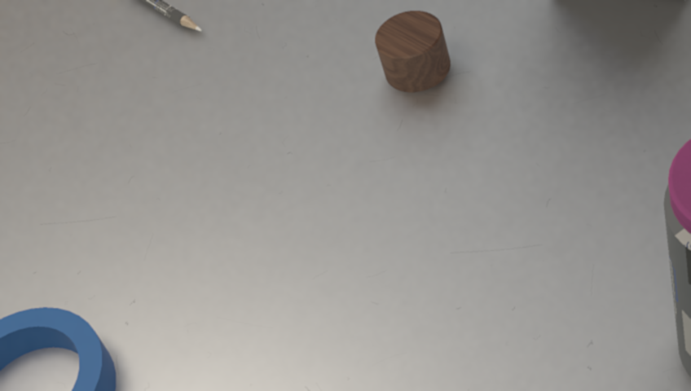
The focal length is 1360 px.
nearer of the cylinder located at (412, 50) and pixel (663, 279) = pixel (663, 279)
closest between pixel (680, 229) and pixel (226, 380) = pixel (680, 229)
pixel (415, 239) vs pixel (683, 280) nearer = pixel (683, 280)
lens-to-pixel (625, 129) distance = 87.2 cm
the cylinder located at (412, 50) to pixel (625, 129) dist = 15.1 cm
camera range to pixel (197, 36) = 103.4 cm
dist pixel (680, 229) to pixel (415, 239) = 23.7 cm
